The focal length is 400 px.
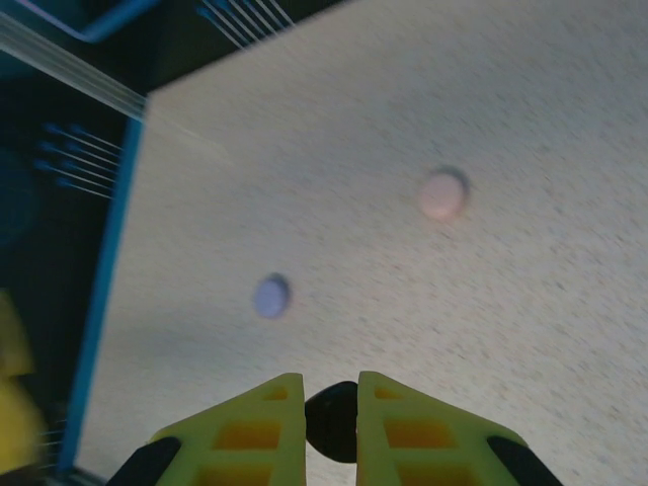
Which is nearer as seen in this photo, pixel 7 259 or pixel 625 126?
pixel 625 126

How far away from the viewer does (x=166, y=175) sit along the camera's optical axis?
0.71 metres

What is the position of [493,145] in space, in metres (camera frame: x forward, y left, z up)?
(0.396, -0.169, 0.102)

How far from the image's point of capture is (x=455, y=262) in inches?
15.30

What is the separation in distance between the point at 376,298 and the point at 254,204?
239 mm

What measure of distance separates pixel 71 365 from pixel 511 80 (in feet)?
2.76

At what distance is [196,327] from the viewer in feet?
1.87

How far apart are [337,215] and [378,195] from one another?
56 mm

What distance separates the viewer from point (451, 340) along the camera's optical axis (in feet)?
1.22

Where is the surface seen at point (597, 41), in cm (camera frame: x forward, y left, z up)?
(36.5, -25.3, 19.2)

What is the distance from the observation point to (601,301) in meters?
0.32

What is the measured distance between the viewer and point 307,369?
1.484ft

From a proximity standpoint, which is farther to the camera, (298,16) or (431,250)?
(298,16)

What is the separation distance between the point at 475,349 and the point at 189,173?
0.53 metres

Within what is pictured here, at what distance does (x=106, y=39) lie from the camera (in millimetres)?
689

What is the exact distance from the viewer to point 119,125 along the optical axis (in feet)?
2.76

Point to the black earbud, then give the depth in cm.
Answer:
(333, 426), 9.4 cm
